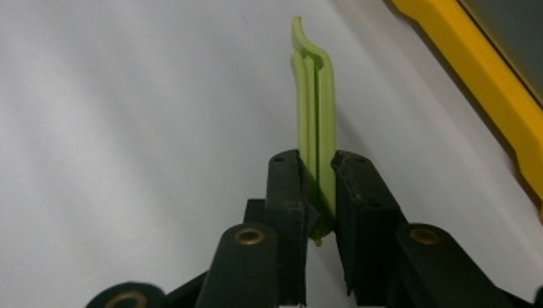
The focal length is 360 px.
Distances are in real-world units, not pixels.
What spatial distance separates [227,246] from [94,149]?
0.367 ft

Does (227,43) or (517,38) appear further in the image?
(227,43)

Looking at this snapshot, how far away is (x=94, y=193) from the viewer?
0.490ft

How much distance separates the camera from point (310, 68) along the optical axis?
0.277ft

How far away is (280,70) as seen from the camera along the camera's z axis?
170 millimetres

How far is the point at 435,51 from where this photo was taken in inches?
7.03

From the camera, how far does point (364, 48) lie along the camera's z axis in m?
0.176

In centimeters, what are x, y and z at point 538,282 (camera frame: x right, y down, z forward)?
(11.8, 5.7, 15.1)

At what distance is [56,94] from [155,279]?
0.091m

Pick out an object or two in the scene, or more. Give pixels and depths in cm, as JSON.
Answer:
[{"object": "pale green flat plastic lever", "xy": [313, 119], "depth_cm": 8.5}]

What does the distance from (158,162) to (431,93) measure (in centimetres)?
13.2

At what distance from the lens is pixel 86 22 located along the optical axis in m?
0.170

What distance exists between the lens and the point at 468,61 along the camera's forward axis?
0.156 m

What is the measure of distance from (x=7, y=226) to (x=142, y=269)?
0.055m

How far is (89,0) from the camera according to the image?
0.566 ft

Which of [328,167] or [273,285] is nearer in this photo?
[273,285]

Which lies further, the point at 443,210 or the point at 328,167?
the point at 443,210

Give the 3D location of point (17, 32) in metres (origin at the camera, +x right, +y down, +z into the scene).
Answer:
(-0.114, -0.055, 0.166)
